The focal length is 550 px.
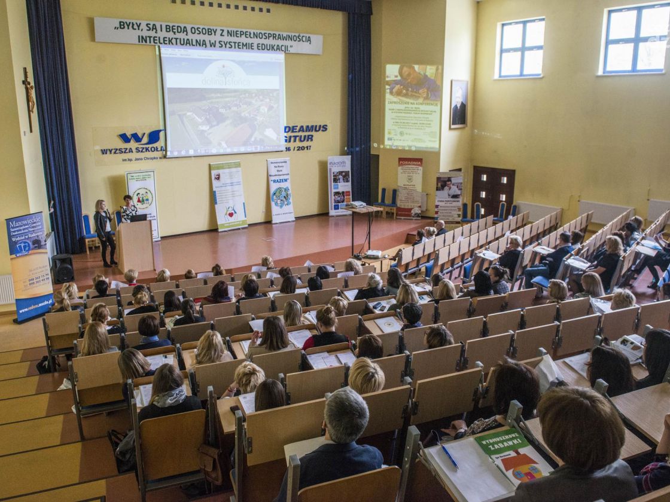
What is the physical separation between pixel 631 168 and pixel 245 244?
330 inches

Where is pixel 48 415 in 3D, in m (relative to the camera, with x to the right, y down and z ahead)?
(-2.67, 1.54, 5.22)

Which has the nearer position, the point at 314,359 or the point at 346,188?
the point at 314,359

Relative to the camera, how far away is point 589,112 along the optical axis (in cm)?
1206

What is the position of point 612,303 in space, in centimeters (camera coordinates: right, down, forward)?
(272, 52, 534)

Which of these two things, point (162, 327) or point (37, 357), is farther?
point (37, 357)

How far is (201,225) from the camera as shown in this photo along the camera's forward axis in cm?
1281

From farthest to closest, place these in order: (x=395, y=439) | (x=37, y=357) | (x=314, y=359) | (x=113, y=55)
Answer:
1. (x=113, y=55)
2. (x=37, y=357)
3. (x=314, y=359)
4. (x=395, y=439)

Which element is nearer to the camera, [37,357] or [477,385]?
[477,385]

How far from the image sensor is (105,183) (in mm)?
11421

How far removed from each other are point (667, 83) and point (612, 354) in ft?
32.3

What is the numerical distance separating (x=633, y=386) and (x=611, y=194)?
32.7 feet

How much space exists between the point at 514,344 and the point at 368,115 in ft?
36.0

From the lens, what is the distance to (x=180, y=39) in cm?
1167

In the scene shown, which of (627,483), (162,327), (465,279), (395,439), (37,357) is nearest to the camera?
(627,483)

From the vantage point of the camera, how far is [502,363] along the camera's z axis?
3.07 metres

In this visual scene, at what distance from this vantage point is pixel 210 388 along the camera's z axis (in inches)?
132

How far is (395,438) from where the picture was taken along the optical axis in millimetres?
3424

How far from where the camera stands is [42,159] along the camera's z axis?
34.2ft

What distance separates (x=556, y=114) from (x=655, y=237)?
14.8ft

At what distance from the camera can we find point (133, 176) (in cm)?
1153

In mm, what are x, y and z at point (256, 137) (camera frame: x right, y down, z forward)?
(-1848, -2687, 13111)

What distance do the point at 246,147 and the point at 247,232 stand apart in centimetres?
201
